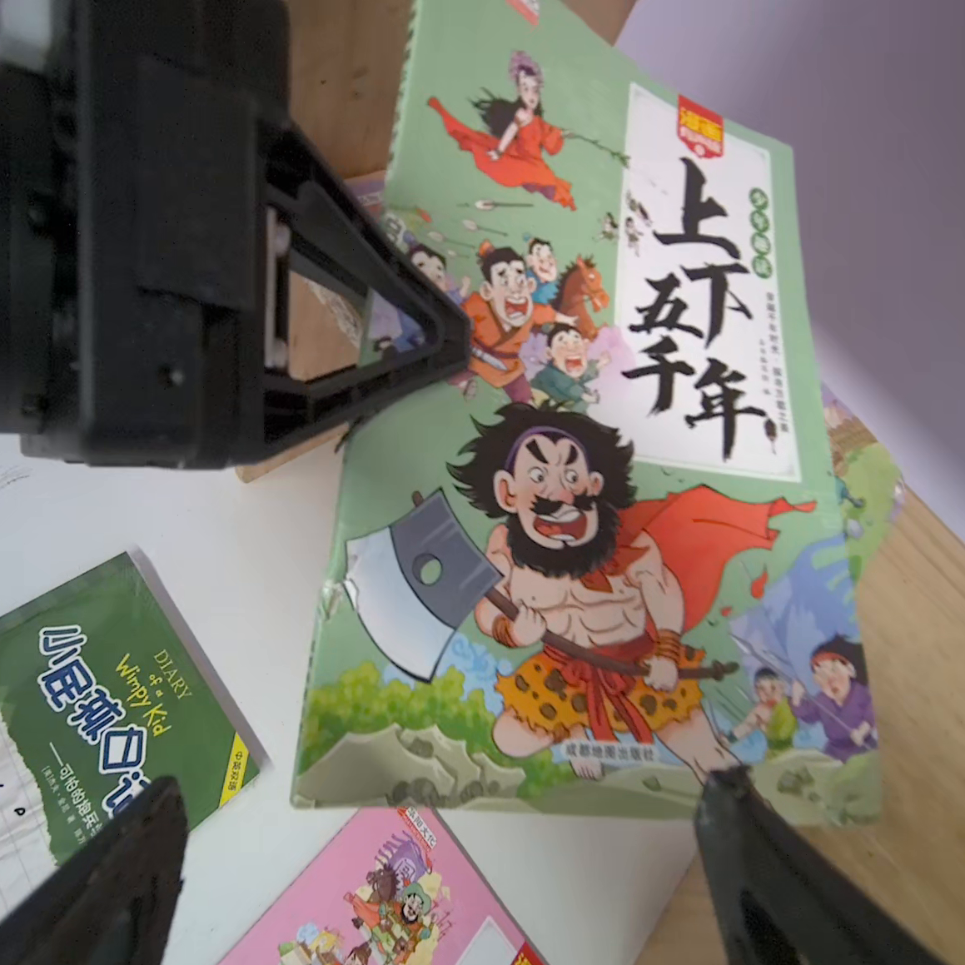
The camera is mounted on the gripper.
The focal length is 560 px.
Operator: Reading the image from its right edge, does the green cartoon book located at (586,615) come later than the pink book located at (386,924)?
Robot: no
Operator: A person stands opposite the camera, facing it. Is 'reach left from the pink book located at (386,924)' the right advice for getting the green cartoon book located at (586,615)?
Robot: yes
